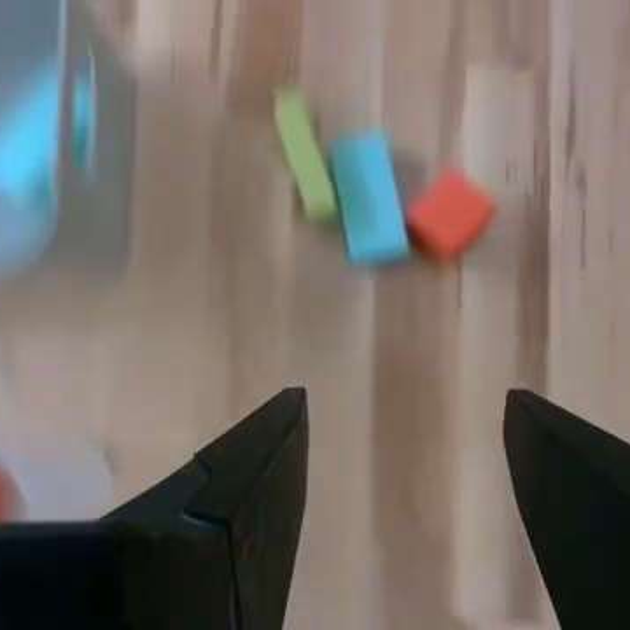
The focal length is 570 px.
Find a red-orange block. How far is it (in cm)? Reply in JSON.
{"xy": [454, 210], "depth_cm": 26.2}
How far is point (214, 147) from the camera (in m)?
0.300
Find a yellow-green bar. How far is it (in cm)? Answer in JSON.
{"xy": [293, 121], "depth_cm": 27.1}
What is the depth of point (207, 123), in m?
0.302
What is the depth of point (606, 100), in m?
0.296
